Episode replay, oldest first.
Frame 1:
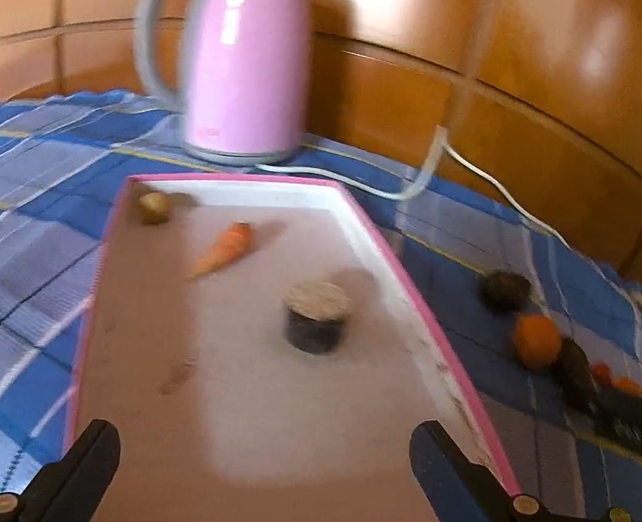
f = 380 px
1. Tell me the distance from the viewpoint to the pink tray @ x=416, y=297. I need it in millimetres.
230
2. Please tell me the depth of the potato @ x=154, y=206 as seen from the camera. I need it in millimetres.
269
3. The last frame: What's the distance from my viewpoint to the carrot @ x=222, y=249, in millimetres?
249
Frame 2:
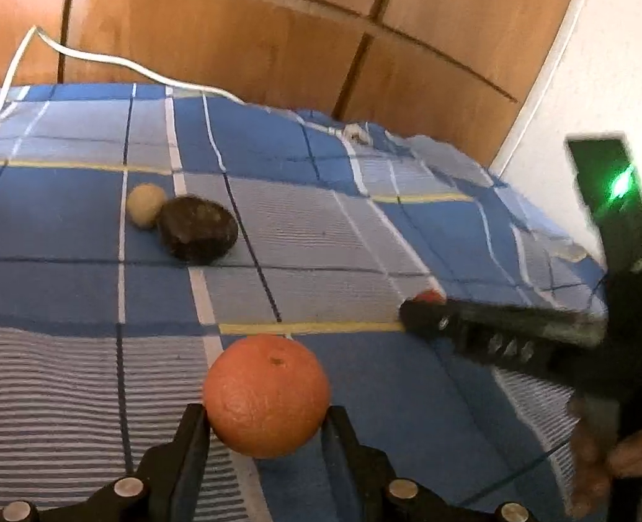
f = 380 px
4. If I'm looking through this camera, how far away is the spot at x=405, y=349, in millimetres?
205
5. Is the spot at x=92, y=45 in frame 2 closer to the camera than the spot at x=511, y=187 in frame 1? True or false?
true
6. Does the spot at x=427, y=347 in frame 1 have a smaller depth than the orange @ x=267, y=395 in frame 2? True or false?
false
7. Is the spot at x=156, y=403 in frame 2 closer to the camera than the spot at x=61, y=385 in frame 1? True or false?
true
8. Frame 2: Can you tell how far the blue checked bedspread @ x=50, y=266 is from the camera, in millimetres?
153
